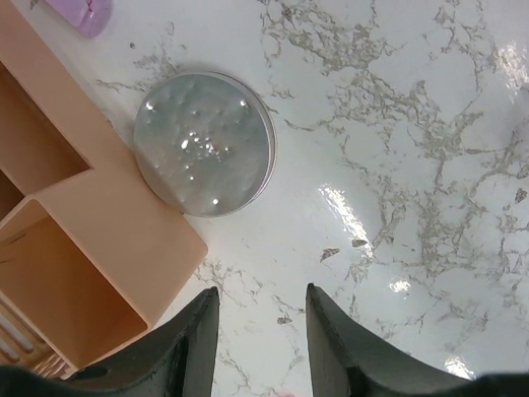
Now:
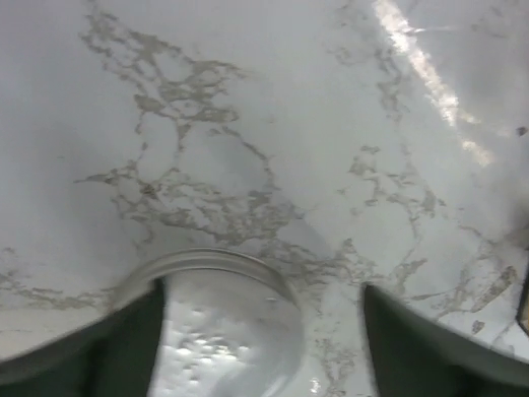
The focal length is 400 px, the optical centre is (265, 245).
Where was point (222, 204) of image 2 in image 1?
[334, 33]
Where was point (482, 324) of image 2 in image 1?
[525, 194]
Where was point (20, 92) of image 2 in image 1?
out of view
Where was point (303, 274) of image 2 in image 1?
[381, 107]
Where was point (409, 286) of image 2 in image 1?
[465, 138]
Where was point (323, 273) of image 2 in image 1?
[396, 109]
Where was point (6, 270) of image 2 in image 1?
[176, 63]
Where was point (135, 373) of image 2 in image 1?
on the gripper
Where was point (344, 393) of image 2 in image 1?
[392, 240]
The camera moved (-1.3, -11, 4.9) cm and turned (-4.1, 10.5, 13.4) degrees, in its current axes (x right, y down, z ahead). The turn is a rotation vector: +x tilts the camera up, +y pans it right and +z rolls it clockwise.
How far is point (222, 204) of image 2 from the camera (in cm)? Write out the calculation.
In image 1: (334, 33)
Lens distortion: small
Corrected for the turn = (334, 33) rotated by (4.1, -10.5, -13.4) degrees = (206, -6)
Shift in y = -6 - 204 = -210 px
Pixels from centre = -6 - 245 = -251 px
Depth = (focal length * move down - pixels from centre * move ahead) / shift = (400 * (-11) - (-251) * 4.9) / (-210) = (-4400 - (-1229.9)) / (-210) = -3170.1 / (-210) = 15.1 cm
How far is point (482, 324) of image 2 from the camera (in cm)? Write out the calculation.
In image 1: (525, 194)
Lens distortion: small
Corrected for the turn = (525, 194) rotated by (4.1, -10.5, -13.4) degrees = (415, 124)
Shift in y = 124 - 324 = -200 px
Pixels from centre = 124 - 245 = -121 px
Depth = (focal length * move down - pixels from centre * move ahead) / shift = (400 * (-11) - (-121) * 4.9) / (-200) = (-4400 - (-592.9)) / (-200) = -3807.1 / (-200) = 19.0 cm
